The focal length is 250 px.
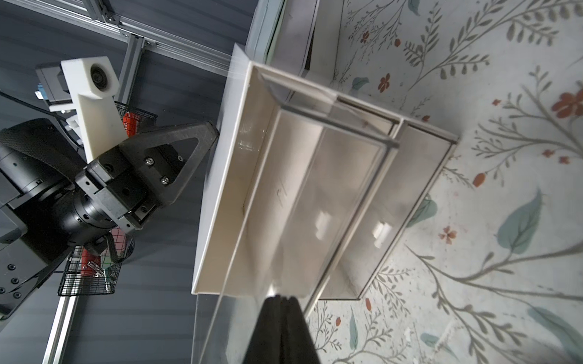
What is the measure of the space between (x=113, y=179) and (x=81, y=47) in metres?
0.658

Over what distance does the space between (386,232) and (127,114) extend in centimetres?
55.6

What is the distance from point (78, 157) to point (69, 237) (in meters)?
0.078

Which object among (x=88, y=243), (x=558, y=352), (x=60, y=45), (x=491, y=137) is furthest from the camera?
(x=60, y=45)

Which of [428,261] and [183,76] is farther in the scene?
[183,76]

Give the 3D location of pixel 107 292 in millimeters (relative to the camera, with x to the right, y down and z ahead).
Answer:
(-371, 207, 495)

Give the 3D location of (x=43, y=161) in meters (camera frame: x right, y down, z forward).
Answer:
(-0.221, -0.017, 0.212)

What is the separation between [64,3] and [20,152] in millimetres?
611

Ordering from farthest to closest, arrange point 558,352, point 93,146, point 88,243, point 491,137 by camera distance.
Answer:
point 88,243, point 93,146, point 491,137, point 558,352

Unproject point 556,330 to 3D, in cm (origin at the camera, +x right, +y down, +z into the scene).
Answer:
(11.8, 6.1, 11.7)

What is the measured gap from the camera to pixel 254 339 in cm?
7.3

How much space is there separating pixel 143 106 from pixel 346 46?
597mm

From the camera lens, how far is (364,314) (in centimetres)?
22.4

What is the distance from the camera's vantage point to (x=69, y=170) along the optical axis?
22.7 centimetres

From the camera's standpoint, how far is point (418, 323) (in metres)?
0.177

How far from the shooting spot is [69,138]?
23.0 cm

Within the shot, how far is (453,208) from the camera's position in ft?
0.545

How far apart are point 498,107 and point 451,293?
11.0cm

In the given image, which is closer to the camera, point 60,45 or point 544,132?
point 544,132

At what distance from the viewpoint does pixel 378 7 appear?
275 millimetres

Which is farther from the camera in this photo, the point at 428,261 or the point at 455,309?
the point at 428,261

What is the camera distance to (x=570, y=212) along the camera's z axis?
4.65 inches

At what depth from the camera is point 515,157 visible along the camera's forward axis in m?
0.139
